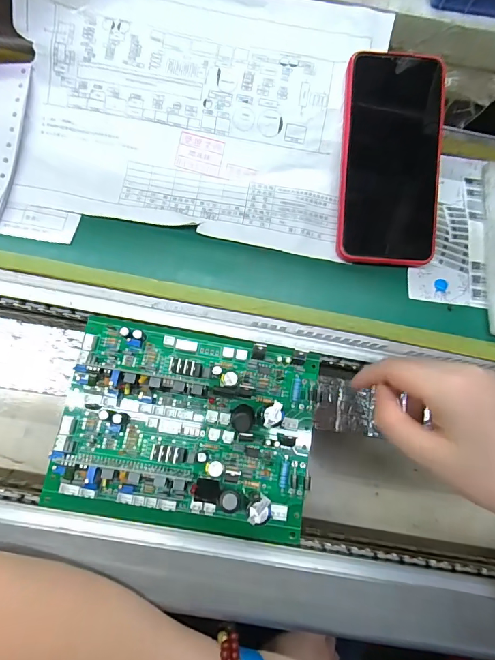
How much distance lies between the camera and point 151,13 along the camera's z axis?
0.307 meters

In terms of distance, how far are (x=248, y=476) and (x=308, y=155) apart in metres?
0.256

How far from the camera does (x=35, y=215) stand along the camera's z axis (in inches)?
11.65

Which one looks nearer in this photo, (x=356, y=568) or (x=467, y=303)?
(x=356, y=568)

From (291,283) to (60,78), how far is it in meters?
0.247

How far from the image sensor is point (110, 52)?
11.92 inches

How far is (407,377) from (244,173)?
0.205 metres

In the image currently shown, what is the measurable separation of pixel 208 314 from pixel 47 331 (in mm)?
191

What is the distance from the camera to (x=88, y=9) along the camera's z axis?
0.302m

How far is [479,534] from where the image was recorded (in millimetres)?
370

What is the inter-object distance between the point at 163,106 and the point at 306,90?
0.116 metres

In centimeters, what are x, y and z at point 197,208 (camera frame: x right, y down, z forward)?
(-4.0, -9.8, 31.0)

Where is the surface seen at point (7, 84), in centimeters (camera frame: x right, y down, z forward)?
(-19.0, -19.4, 30.4)

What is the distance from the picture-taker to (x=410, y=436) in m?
0.219

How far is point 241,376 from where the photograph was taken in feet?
0.948

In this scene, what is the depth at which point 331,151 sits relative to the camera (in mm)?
314

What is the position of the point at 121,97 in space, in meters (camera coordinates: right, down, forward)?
(-0.101, -0.186, 0.307)

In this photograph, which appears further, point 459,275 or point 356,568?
point 459,275

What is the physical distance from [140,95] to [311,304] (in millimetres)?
215

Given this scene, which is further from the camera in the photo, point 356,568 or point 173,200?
point 173,200

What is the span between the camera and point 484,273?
1.023 ft
